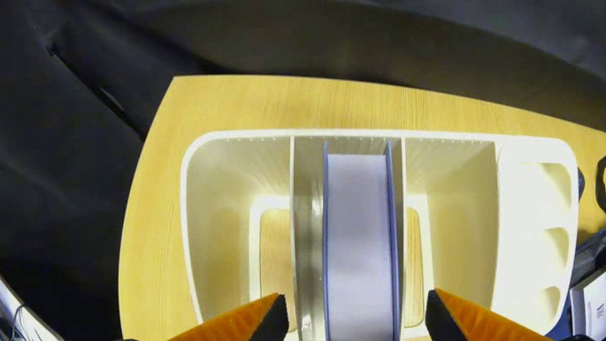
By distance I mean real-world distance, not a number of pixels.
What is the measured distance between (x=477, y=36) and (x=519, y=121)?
0.23 metres

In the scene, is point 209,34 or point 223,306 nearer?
point 223,306

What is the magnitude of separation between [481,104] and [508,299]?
0.38 metres

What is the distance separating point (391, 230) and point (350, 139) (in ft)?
0.31

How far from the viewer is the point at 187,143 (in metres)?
0.42

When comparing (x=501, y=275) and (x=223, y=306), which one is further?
(x=223, y=306)

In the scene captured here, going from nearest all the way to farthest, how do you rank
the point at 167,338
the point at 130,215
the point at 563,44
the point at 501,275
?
the point at 501,275 < the point at 563,44 < the point at 167,338 < the point at 130,215

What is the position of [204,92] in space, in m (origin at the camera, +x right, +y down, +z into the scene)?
(-0.177, -0.152, 0.456)

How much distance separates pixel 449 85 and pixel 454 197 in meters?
0.24

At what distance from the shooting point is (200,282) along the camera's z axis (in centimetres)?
19.9

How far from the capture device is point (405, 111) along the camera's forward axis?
0.41 metres

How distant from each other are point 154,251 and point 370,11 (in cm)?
46.0

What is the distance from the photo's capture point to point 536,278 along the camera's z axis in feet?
0.55

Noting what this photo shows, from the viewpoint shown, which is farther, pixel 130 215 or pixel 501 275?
pixel 130 215

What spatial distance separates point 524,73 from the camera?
296 millimetres

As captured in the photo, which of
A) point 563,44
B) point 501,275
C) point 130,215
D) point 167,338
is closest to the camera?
point 501,275

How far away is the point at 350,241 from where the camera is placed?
130mm

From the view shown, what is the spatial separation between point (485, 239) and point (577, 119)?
1.463 feet

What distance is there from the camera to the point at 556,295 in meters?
0.16

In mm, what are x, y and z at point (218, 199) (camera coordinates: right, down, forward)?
(-83, 31, 260)

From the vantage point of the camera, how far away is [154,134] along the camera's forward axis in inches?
17.00

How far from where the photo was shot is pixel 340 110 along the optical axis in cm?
42.0

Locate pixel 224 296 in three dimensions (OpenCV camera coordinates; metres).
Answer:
(-0.083, 0.135, 0.242)
